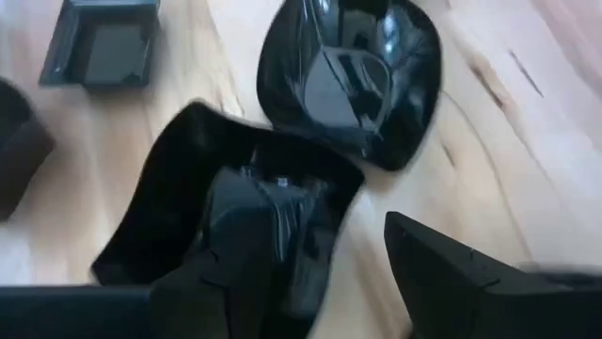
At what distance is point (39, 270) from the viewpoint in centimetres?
15.6

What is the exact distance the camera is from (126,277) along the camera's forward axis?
0.13 meters

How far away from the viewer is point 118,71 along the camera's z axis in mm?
174

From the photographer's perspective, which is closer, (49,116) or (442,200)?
(442,200)

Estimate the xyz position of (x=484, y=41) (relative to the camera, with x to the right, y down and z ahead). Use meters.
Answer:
(0.100, -0.070, 0.164)

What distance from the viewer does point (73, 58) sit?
175mm

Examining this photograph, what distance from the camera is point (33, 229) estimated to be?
0.532ft

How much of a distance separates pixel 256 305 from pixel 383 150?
9.1 cm

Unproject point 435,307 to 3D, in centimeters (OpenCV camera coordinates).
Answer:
(3.3, 3.3, 7.4)

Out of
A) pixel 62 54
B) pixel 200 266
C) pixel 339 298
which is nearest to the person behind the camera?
pixel 200 266

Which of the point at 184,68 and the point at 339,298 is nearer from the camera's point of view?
the point at 339,298

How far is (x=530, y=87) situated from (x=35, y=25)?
301 mm

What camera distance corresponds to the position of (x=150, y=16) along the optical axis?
181 mm

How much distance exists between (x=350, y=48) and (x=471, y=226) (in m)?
0.10

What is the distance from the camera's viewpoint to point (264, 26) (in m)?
0.18

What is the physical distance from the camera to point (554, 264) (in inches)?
5.26

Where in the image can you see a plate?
[226, 203]
